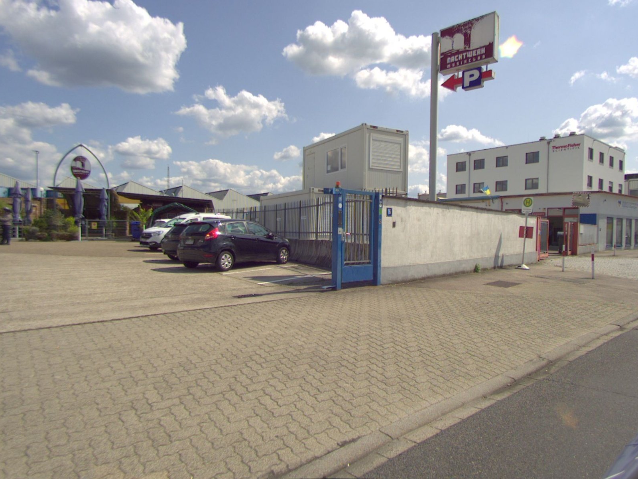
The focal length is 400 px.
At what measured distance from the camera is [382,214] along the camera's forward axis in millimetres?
8916

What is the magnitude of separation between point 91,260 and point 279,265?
6682mm

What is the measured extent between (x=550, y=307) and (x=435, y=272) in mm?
3281

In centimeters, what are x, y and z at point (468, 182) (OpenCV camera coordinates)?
(2412, -882, 6269)

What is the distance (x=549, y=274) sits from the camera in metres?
12.7

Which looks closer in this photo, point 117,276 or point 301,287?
point 301,287

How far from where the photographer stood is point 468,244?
39.5 feet

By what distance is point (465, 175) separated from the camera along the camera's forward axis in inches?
2483

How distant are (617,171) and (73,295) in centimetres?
6978

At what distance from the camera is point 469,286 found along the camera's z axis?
30.6 feet

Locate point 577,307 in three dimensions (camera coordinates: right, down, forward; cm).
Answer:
(517, 130, 770)

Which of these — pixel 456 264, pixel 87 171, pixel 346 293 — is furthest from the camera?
pixel 87 171

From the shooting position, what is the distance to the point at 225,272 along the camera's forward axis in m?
11.1

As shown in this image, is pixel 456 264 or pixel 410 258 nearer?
pixel 410 258

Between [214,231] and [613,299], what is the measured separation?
9.99 meters

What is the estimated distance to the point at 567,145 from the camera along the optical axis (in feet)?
167

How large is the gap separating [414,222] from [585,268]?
10.6 meters

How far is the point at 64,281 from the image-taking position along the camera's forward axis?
356 inches

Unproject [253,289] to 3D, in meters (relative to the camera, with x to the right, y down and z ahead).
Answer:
(-1.37, 1.00, 8.40)

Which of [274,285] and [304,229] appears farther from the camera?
[304,229]

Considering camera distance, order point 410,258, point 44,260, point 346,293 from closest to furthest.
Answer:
point 346,293, point 410,258, point 44,260

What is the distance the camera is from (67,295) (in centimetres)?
741

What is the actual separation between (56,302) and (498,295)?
8.28 metres
